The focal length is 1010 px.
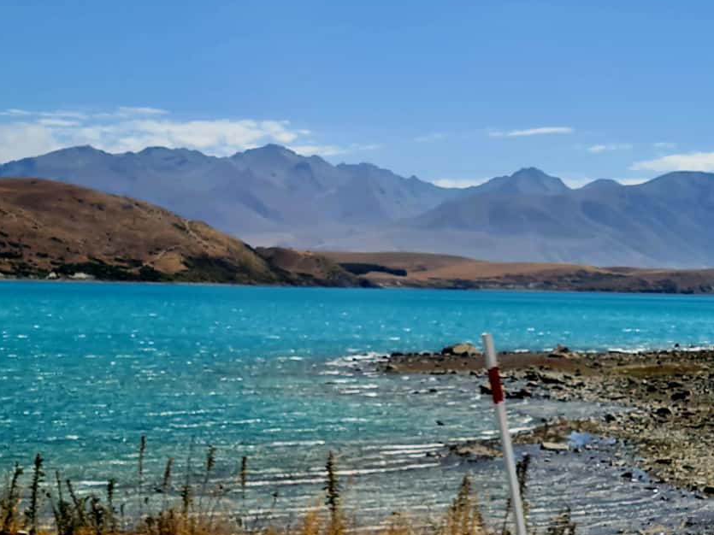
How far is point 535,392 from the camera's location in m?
42.6

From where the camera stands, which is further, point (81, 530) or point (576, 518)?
point (576, 518)

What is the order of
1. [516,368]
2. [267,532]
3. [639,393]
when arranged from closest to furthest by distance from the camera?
[267,532], [639,393], [516,368]

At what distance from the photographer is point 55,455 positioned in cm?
2517

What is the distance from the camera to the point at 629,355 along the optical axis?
62910mm

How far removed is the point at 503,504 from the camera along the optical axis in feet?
62.9

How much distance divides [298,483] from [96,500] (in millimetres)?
10842

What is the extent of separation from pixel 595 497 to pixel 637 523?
243 cm

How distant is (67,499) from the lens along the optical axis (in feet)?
62.0

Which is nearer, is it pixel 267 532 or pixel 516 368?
pixel 267 532

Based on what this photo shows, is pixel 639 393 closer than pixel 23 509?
No

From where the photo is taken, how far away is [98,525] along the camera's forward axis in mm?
10757

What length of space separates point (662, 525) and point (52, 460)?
14.4m

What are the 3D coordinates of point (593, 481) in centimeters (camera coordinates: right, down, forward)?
(527, 477, 2215)

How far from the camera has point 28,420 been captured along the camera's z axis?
3111 centimetres

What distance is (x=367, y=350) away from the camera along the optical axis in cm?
6775

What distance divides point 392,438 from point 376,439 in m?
0.49

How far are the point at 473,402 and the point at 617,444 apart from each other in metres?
11.5

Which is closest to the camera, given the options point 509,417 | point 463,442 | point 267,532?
point 267,532

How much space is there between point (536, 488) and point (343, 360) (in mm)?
37865

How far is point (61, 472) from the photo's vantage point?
73.1 feet

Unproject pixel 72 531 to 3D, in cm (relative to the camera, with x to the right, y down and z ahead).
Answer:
(-296, 276, 1074)

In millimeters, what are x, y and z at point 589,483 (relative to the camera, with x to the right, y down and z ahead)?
(5122, 4761, 21937)
